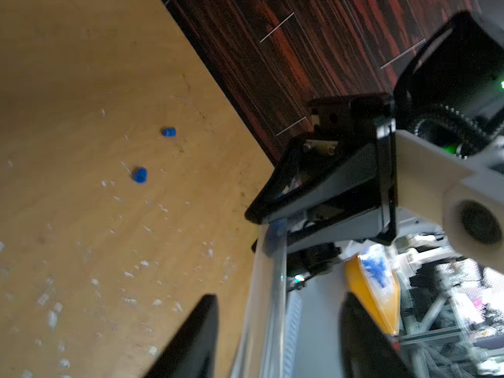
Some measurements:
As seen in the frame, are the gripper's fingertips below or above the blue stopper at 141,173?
Below

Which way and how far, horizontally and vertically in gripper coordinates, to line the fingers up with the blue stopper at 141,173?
Left 201 millimetres, then down 104 millimetres

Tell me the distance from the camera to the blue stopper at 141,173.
Approx. 390 millimetres

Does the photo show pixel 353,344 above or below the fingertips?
Below

